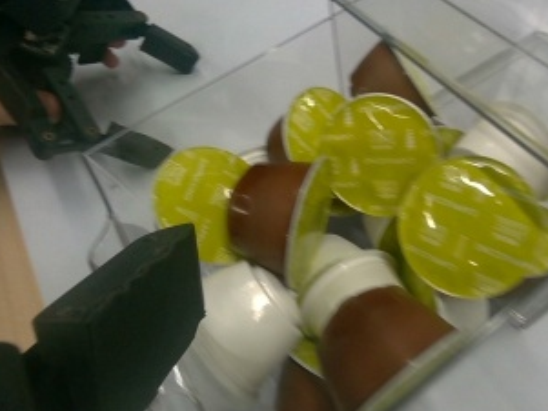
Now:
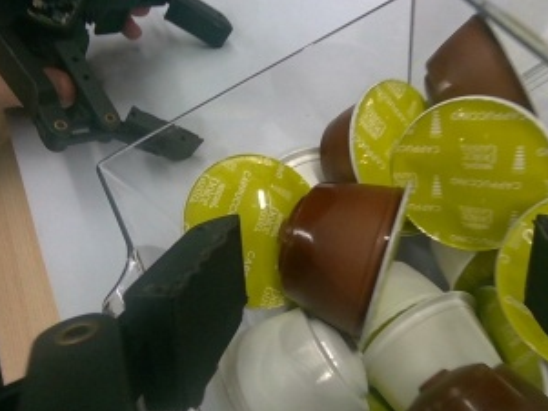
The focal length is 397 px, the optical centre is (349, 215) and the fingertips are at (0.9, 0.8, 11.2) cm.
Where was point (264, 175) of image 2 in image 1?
[219, 162]
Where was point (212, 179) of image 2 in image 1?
[175, 164]
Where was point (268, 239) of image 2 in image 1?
[220, 210]
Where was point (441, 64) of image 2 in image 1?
[359, 76]
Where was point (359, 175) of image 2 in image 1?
[292, 159]
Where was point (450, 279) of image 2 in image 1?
[374, 243]
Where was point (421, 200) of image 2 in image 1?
[344, 179]
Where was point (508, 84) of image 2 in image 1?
[407, 88]
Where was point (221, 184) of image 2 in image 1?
[182, 168]
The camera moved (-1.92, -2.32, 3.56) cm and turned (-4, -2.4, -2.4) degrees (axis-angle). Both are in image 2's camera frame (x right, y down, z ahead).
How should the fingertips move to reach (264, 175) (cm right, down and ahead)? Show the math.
Same point in image 1: (219, 162)
Lens distortion: small
With the camera's turn undone = (219, 162) rotated by (4, 2.4, 2.4) degrees = (239, 129)
Disparity in y = 129 - 175 = -46 px
Pixels from centre = 129 - 215 = -86 px
Depth = (focal length · move down - pixels from centre · move ahead) / disparity = (397 · (-2.32) - (-86) · 3.56) / (-46) = (-921.04 - (-306.16)) / (-46) = -614.88 / (-46) = 13.4 cm
Right of the camera = (x - centre x) · depth / focal length = (264 - 349) · 13.4 / 397 = -2.9 cm
Down from the camera = (y - centre y) · depth / focal length = (175 - 215) · 13.4 / 397 = -1.4 cm
From the fingertips = (right, down, depth) - fingertips = (-2.9, -1.4, 13.4) - (0.9, 0.8, 11.2) = (-3.8, -2.2, 2.2) cm
Between the fingers? no
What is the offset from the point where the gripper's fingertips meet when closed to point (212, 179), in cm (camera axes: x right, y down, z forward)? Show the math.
Same point in image 1: (175, 164)
Lens distortion: small
With the camera's turn undone = (175, 164) rotated by (4, 2.4, 2.4) degrees = (195, 130)
Disparity in y = 130 - 179 = -49 px
Pixels from centre = 130 - 215 = -85 px
Depth = (focal length · move down - pixels from centre · move ahead) / disparity = (397 · (-2.32) - (-85) · 3.56) / (-49) = (-921.04 - (-302.6)) / (-49) = -618.44 / (-49) = 12.6 cm
Right of the camera = (x - centre x) · depth / focal length = (212 - 349) · 12.6 / 397 = -4.3 cm
Down from the camera = (y - centre y) · depth / focal length = (179 - 215) · 12.6 / 397 = -1.1 cm
From the fingertips = (right, down, depth) - fingertips = (-4.3, -1.1, 12.6) - (0.9, 0.8, 11.2) = (-5.2, -1.9, 1.4) cm
Between the fingers? no
